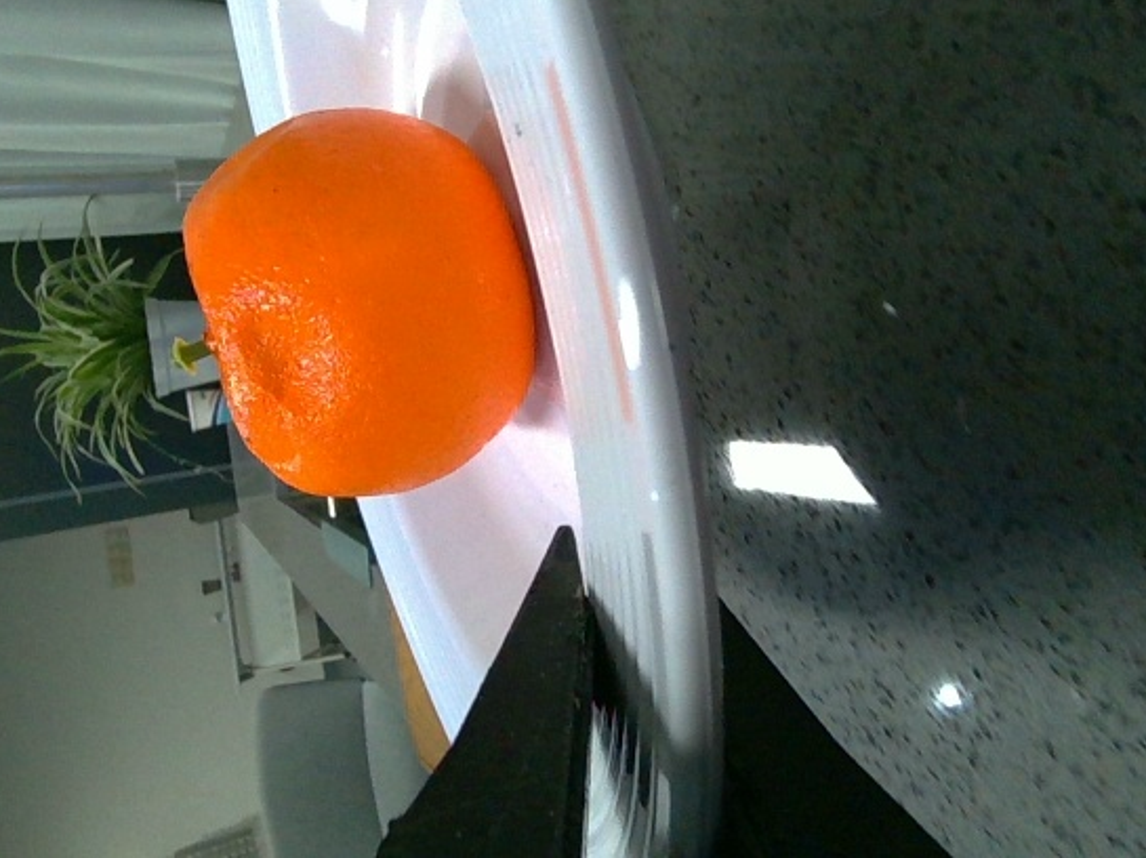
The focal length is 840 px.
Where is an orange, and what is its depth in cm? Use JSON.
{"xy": [354, 249], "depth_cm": 12.4}
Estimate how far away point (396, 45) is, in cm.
16.6
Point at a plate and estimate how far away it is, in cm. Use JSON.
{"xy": [348, 1], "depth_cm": 17.0}
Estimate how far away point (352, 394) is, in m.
0.125
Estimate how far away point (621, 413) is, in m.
0.063
